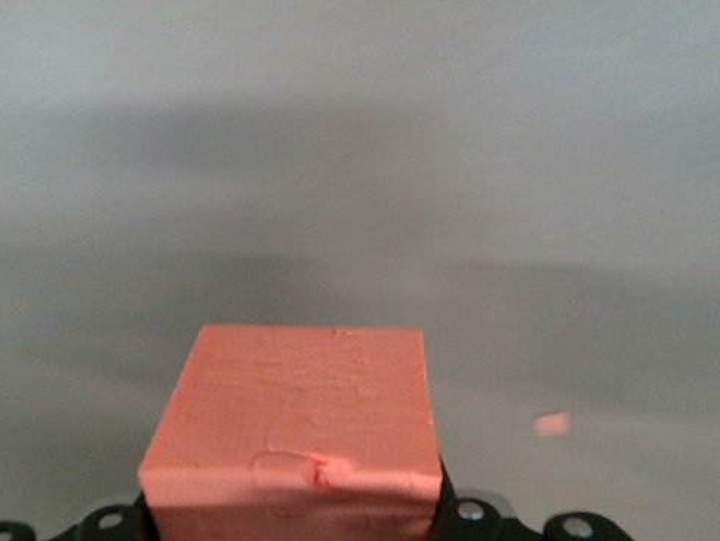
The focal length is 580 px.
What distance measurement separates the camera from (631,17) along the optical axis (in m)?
0.235

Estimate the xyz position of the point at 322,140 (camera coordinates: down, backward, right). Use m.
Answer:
(-0.061, -0.268, -0.018)

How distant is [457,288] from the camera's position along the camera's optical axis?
11.02 inches

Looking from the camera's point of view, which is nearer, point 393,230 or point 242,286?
point 393,230

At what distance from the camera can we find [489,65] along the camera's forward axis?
0.813ft

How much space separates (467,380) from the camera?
293 millimetres

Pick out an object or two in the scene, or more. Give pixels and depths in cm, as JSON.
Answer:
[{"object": "tiny orange crumb", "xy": [548, 424], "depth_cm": 29.4}, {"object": "orange block", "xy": [297, 432], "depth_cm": 12.9}]

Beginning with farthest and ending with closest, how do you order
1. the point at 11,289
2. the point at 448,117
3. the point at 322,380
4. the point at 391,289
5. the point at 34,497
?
the point at 34,497, the point at 11,289, the point at 391,289, the point at 448,117, the point at 322,380

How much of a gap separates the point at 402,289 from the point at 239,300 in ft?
0.279

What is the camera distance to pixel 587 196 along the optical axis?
25.8 cm

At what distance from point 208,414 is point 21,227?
0.764ft

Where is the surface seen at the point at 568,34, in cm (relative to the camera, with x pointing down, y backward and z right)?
(-10.0, -24.0, 8.8)

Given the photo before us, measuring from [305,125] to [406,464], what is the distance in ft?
0.605

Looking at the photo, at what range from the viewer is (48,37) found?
0.886ft

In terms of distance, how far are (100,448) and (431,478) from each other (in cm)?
28.4

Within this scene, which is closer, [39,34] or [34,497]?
[39,34]

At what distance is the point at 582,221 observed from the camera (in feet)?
0.860

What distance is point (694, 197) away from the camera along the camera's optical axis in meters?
0.252
